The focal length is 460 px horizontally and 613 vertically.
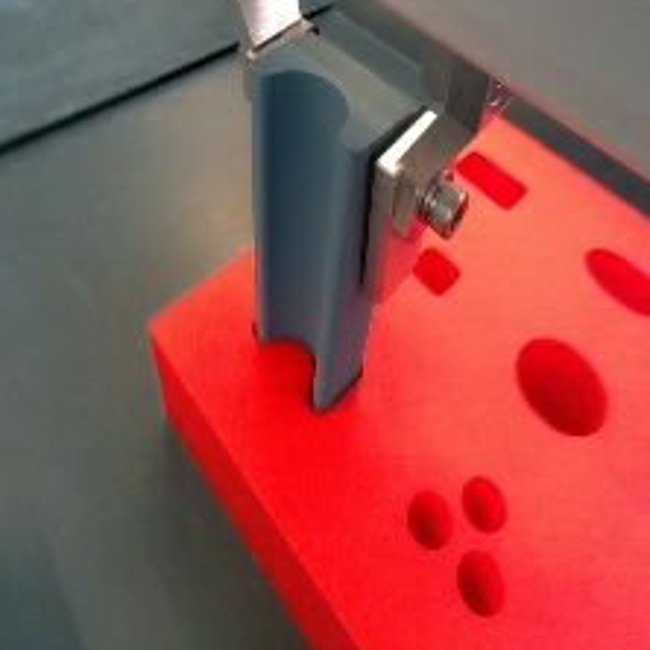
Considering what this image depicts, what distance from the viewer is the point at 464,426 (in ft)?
0.557

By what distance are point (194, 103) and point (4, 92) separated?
12.4 cm

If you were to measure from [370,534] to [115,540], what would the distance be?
0.355ft

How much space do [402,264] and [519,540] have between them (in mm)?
80

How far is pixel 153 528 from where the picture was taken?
18.9 cm

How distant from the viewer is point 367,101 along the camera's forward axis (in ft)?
0.370

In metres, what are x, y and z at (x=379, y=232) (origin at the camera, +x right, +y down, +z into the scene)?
(0.014, -0.018, 0.117)

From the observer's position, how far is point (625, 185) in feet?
1.078

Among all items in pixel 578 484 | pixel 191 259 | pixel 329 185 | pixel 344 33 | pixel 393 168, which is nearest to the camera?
pixel 393 168

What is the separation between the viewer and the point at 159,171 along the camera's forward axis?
0.986 feet

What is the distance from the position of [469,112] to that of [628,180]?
0.961 ft

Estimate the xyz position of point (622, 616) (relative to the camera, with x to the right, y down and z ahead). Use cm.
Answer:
(9.1, 6.7, 14.2)

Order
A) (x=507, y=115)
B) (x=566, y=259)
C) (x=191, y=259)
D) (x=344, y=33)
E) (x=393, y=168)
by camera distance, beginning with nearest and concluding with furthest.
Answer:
1. (x=393, y=168)
2. (x=566, y=259)
3. (x=191, y=259)
4. (x=507, y=115)
5. (x=344, y=33)

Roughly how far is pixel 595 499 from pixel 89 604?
0.187 m

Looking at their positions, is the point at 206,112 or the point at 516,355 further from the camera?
the point at 206,112

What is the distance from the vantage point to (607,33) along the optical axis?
57 mm

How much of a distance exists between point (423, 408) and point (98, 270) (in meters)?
0.189

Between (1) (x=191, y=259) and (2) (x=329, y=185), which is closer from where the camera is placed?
(2) (x=329, y=185)

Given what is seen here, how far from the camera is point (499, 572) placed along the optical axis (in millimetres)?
145

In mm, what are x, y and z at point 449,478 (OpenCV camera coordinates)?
(43, 40, 159)

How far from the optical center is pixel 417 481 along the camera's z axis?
15.7 centimetres

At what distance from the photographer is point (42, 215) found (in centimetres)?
26.9

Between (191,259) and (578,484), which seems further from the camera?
(191,259)
